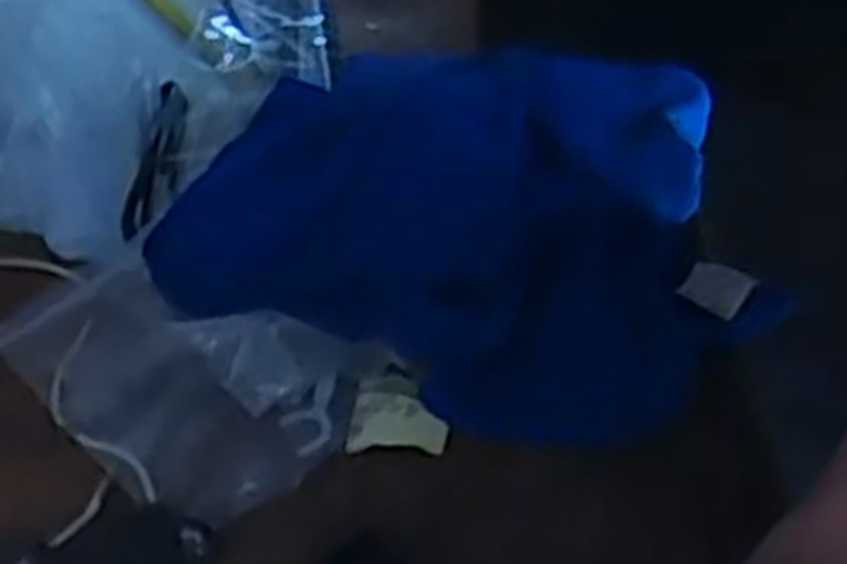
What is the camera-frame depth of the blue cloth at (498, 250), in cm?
57.7
